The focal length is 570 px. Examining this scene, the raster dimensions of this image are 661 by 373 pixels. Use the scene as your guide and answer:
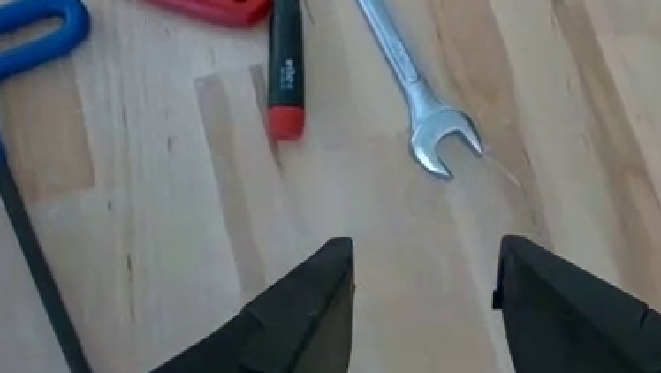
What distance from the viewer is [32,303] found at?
215 mm

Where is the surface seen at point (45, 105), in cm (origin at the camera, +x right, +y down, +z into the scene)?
(-11.0, -3.2, 23.0)

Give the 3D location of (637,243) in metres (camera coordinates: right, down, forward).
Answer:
(0.127, 0.024, 0.227)

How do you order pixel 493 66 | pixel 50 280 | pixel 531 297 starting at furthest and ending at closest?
pixel 493 66, pixel 50 280, pixel 531 297

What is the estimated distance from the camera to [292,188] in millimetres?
227

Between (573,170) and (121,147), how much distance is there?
18.2 cm

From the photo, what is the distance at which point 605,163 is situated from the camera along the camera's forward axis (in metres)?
0.233

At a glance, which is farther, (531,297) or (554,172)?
(554,172)

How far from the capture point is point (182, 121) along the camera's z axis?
0.757 ft

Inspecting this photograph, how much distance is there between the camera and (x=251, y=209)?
0.737ft

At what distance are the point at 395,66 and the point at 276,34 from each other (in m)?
0.050

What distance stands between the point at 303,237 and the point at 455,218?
6.1 cm

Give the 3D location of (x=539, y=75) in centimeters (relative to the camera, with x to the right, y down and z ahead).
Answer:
(9.1, -4.8, 24.0)

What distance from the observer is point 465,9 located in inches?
9.63

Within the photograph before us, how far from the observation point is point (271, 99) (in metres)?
0.222

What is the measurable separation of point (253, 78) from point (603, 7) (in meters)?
0.160

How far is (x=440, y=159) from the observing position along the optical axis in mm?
229

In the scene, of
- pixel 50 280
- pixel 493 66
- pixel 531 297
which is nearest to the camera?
pixel 531 297

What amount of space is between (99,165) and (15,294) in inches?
2.12

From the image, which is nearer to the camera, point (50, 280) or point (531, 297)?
point (531, 297)

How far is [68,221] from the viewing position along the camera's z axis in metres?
0.222

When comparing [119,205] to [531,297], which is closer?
[531,297]

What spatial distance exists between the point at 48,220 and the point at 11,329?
0.040m
